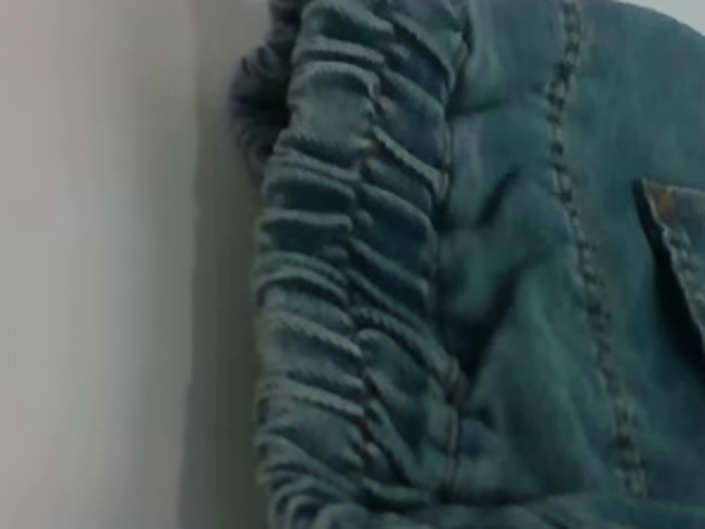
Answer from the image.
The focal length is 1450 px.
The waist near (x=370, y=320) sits 231 millimetres from the camera.
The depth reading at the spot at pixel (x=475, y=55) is 276 millimetres.
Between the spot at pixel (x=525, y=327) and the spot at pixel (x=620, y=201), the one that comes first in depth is the spot at pixel (x=525, y=327).
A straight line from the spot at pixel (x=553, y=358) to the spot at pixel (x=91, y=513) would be 95 millimetres long.
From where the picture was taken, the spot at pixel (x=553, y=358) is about 263 millimetres away.
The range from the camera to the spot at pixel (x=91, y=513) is 204 millimetres.
